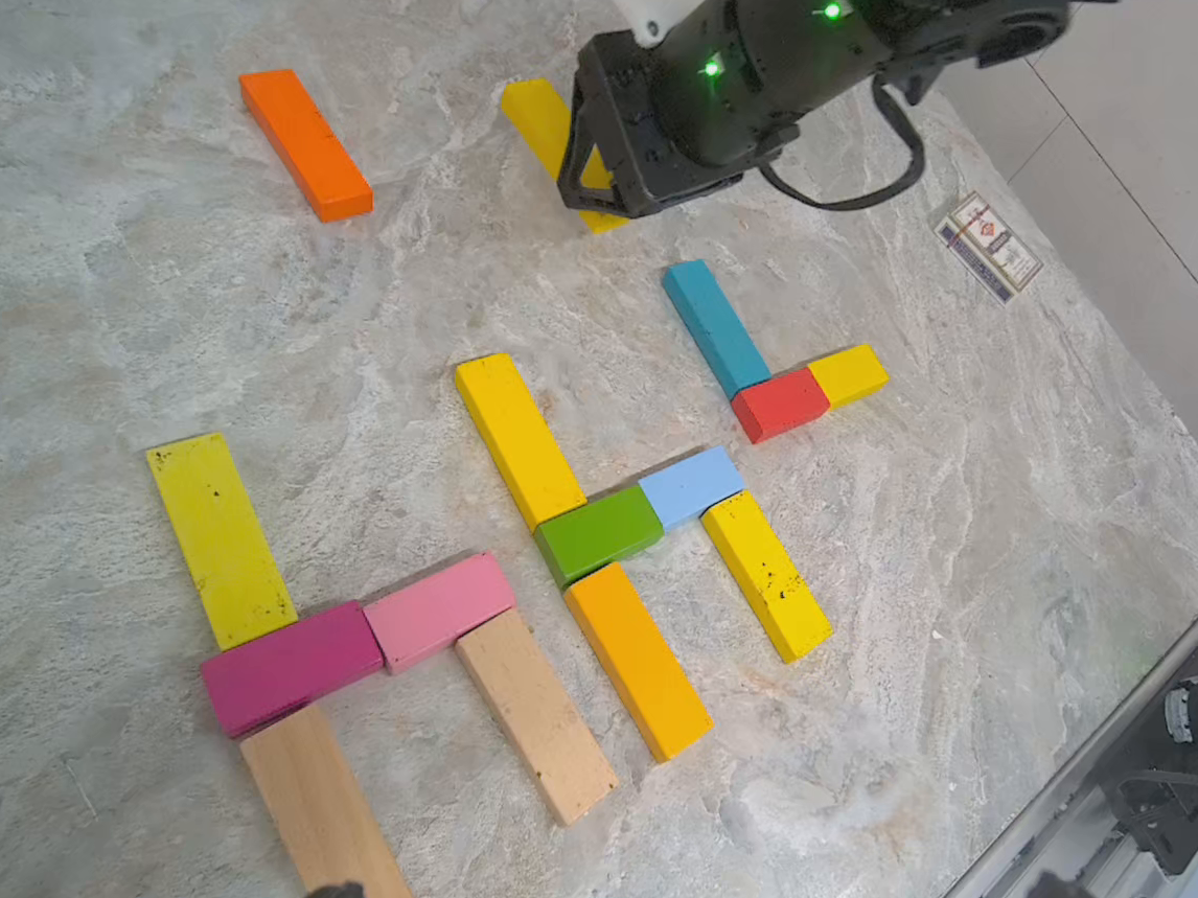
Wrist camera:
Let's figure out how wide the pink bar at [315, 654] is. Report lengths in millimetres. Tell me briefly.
The physical width of the pink bar at [315, 654] comes out to 30 mm.
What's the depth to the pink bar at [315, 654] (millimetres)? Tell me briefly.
In this image, the depth of the pink bar at [315, 654] is roughly 282 mm.
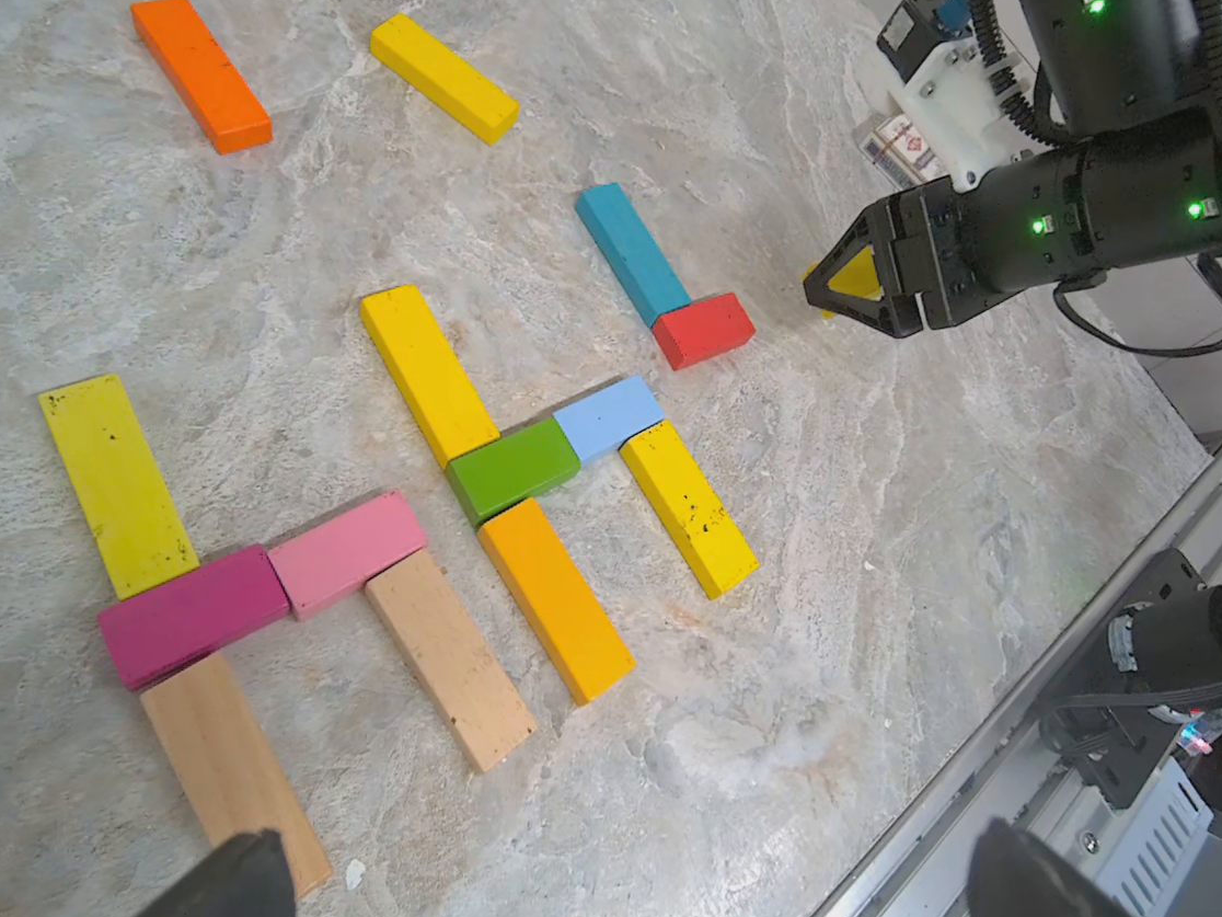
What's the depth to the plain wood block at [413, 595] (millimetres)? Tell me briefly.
In this image, the depth of the plain wood block at [413, 595] is roughly 316 mm.
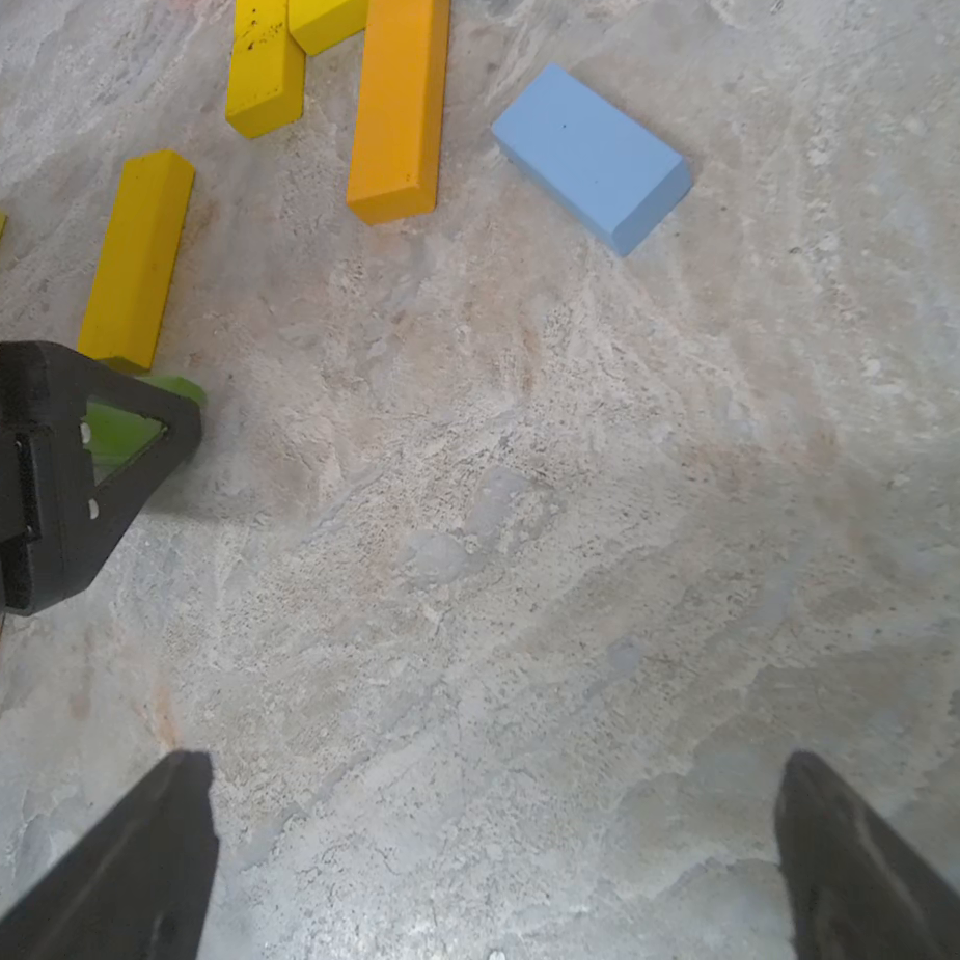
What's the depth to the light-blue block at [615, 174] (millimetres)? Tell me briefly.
In this image, the depth of the light-blue block at [615, 174] is roughly 201 mm.
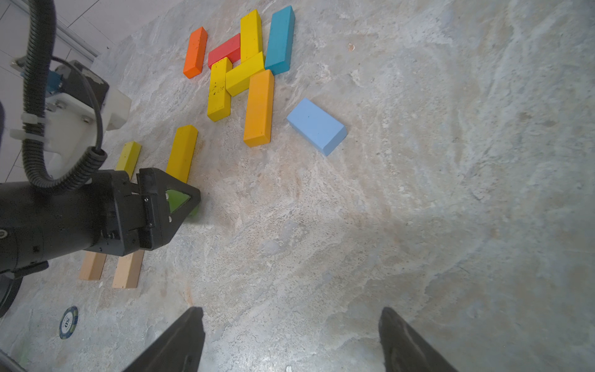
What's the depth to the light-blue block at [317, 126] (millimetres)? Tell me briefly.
In this image, the depth of the light-blue block at [317, 126] is roughly 203 mm.
